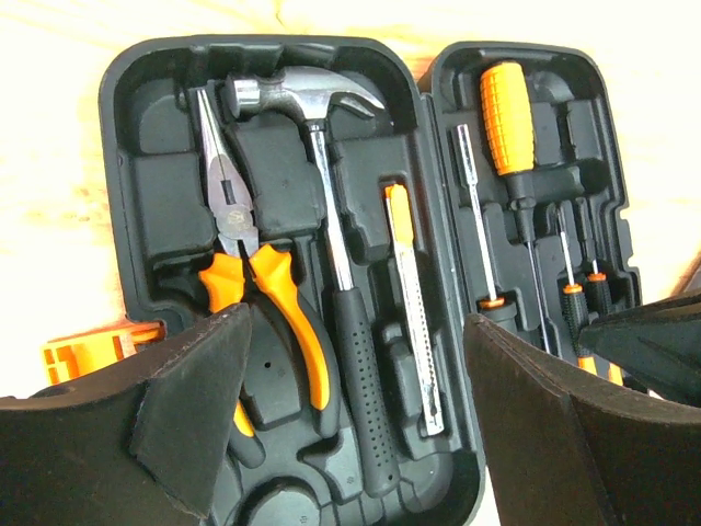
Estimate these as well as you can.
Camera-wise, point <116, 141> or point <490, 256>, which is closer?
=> Point <116, 141>
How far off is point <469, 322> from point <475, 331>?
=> 10 millimetres
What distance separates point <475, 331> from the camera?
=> 131 millimetres
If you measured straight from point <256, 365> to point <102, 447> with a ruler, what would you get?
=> 124 millimetres
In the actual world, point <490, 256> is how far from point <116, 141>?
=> 189 millimetres
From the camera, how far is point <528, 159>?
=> 249 millimetres
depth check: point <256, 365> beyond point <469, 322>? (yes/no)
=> Yes
